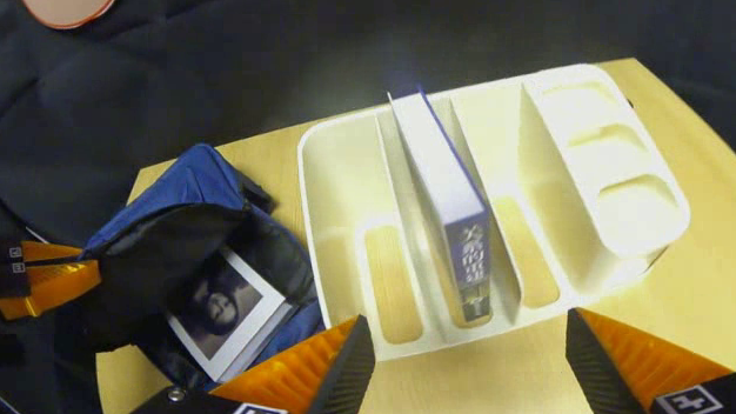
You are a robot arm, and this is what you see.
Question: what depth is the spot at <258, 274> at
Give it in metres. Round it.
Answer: Looks like 0.43 m.

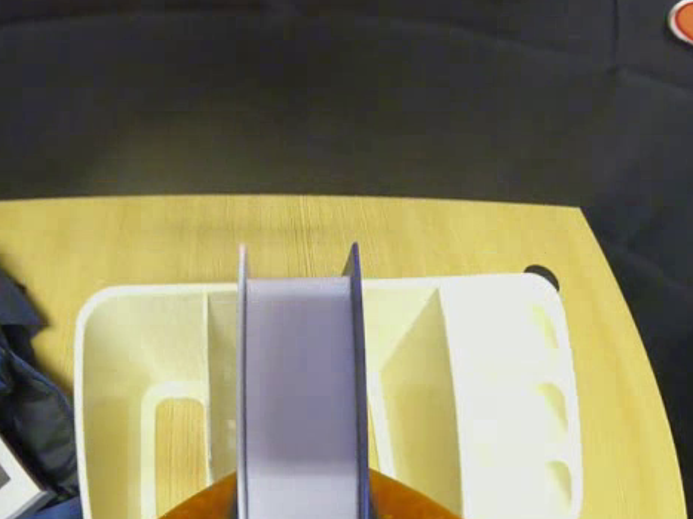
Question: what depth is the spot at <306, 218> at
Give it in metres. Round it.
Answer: Looks like 0.59 m.

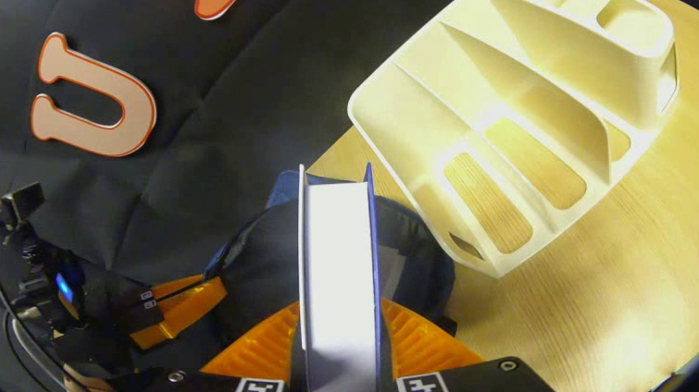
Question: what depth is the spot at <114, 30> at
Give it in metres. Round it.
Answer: Looks like 0.29 m.

